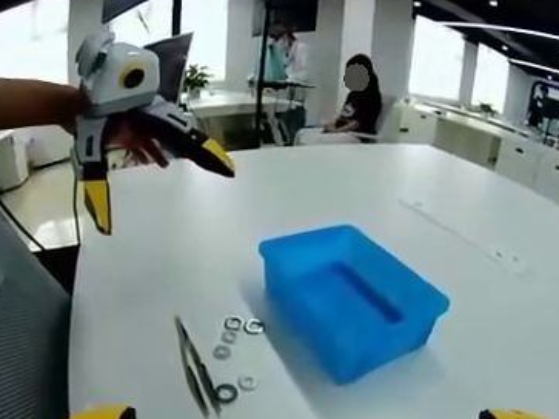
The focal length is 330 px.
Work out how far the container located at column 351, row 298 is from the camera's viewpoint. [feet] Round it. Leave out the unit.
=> 1
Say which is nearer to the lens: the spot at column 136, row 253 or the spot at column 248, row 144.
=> spot at column 136, row 253
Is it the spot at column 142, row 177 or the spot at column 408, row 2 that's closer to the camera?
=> spot at column 142, row 177
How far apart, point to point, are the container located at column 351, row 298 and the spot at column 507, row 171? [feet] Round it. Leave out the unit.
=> 8
